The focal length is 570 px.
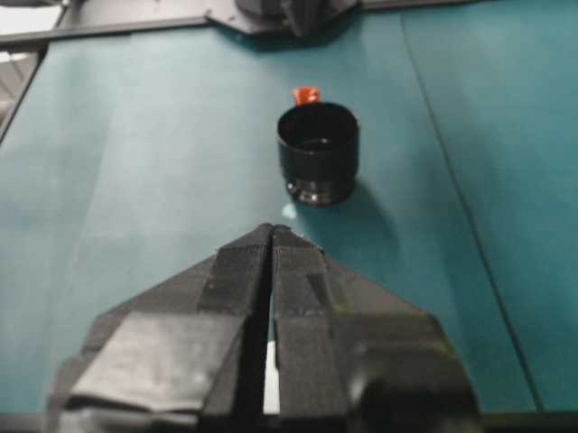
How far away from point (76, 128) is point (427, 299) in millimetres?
429

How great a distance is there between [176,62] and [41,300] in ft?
1.24

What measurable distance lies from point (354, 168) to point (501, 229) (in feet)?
0.44

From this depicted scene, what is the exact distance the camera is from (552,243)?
18.12 inches

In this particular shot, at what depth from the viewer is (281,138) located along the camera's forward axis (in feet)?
1.57

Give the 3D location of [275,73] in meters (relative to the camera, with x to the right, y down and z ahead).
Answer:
(-0.031, -0.202, 0.673)

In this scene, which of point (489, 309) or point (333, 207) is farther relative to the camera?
point (333, 207)

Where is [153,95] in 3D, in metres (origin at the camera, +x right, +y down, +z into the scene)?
(-0.172, -0.173, 0.658)

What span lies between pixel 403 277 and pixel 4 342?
1.020 ft

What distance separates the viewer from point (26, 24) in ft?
2.69

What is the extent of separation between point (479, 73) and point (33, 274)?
0.51m

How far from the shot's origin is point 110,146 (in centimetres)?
59.3

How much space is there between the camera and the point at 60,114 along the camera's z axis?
645 millimetres

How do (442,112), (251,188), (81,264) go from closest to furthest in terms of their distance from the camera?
(81,264) < (251,188) < (442,112)

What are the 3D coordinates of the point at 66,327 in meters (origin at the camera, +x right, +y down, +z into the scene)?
(-0.181, 0.066, 0.434)

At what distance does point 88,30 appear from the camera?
0.78 meters

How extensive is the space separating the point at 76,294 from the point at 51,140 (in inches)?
9.26

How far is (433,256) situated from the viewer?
18.06 inches

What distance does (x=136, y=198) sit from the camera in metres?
0.53

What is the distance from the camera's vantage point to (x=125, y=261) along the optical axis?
0.48 metres

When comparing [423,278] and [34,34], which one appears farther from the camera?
[34,34]

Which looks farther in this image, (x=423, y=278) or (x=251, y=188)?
(x=251, y=188)

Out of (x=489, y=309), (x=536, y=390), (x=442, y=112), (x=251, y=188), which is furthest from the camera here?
(x=442, y=112)
